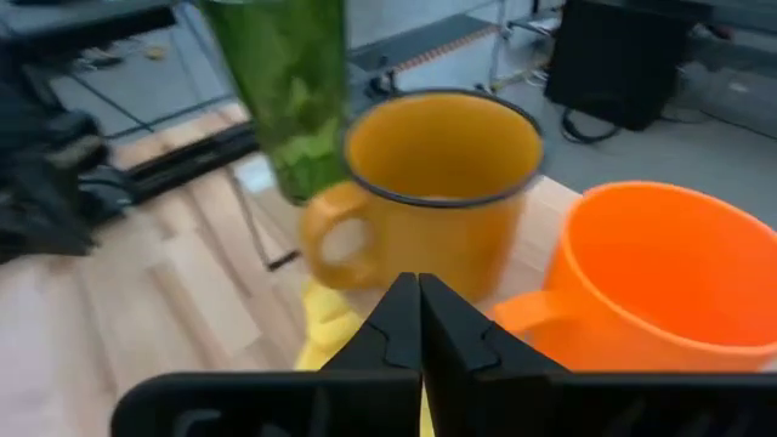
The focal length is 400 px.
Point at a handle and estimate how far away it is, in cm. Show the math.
Location: (529, 310)
Endpoints: (522, 294), (535, 328)
Size in the image = √((535 - 522)² + (328 - 294)²) = 36 px
Actual size ≈ 1.4 cm
Depth = focal length · actual size / size in the image = 400 · 1.4 / 36 = 15.6 cm
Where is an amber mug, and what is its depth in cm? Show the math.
Location: (443, 147)
Endpoints: (387, 286), (457, 90)
Size in the image = √((457 - 387)² + (286 - 90)²) = 208 px
Actual size ≈ 12.7 cm
Depth = focal length · actual size / size in the image = 400 · 12.7 / 208 = 24.4 cm
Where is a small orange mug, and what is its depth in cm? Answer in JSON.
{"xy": [657, 301], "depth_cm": 19.9}
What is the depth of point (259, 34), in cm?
21.8
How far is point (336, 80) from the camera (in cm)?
25.1
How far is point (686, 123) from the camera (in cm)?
205.8
